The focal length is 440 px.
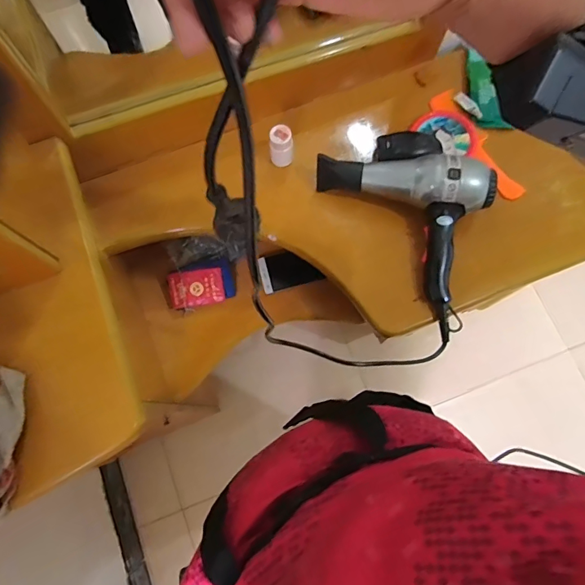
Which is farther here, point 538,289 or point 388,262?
point 538,289

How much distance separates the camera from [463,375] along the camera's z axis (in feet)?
3.815

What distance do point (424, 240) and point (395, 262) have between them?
0.052 m

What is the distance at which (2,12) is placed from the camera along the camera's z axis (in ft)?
2.391

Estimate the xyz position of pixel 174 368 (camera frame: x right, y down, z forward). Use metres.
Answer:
(-0.204, 0.131, 0.757)

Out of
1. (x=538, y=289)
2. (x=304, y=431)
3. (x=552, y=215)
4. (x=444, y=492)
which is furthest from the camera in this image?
(x=538, y=289)

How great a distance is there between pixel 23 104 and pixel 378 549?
23.61 inches

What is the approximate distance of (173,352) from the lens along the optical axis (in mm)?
764

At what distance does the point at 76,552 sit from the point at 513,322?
111.6 centimetres

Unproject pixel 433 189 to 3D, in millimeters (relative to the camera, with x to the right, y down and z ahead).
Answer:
(198, -145, 615)

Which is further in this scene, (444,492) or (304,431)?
(304,431)

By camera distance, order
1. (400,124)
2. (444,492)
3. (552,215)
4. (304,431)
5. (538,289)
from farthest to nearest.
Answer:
(538,289) → (400,124) → (552,215) → (304,431) → (444,492)

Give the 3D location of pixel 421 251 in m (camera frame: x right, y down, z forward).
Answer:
(0.189, -0.060, 0.642)

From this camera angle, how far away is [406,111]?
728mm

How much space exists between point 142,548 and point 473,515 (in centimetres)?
126.2

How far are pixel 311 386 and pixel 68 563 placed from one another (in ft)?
2.253

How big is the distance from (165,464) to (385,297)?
0.907 m

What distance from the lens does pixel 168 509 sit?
4.003 ft

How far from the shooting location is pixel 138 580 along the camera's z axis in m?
1.127

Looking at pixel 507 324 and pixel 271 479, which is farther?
pixel 507 324

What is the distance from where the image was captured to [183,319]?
78.6cm

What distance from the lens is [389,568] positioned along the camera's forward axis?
0.198 meters

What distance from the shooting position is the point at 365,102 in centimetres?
73.6
